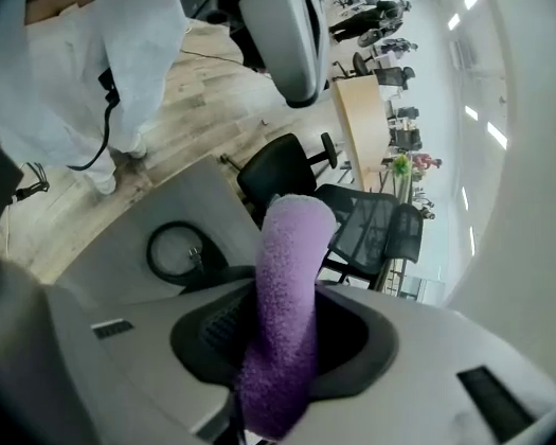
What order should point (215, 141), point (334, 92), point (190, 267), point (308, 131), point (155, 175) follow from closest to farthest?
1. point (190, 267)
2. point (334, 92)
3. point (155, 175)
4. point (215, 141)
5. point (308, 131)

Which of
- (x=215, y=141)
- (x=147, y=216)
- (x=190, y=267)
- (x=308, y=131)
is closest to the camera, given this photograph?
(x=147, y=216)

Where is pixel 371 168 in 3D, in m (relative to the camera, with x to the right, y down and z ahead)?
(0.719, -0.397, 1.064)

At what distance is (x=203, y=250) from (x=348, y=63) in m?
4.194

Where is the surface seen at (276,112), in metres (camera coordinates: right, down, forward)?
(-0.019, -1.051, 1.315)

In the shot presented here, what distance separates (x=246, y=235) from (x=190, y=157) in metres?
0.849

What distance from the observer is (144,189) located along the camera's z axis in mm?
811

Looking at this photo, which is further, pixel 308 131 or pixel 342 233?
pixel 308 131

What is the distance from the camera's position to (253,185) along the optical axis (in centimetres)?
79.0

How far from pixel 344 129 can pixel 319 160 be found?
0.264 meters

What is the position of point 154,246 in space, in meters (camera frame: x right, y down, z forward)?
(-0.263, 0.058, 0.296)

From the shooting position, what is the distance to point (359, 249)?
73.5cm

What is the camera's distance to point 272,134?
1.338 metres

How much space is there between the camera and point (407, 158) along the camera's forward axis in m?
0.854

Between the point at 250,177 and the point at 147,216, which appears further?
the point at 250,177

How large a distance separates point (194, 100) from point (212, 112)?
0.159 meters

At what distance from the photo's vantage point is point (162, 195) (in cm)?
29.4

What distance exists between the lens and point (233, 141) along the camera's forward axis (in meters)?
1.116

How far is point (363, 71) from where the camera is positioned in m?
1.593

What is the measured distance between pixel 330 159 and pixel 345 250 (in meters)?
0.563

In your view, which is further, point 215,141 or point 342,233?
point 215,141

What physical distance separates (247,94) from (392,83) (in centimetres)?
234.6

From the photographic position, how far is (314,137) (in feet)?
5.751
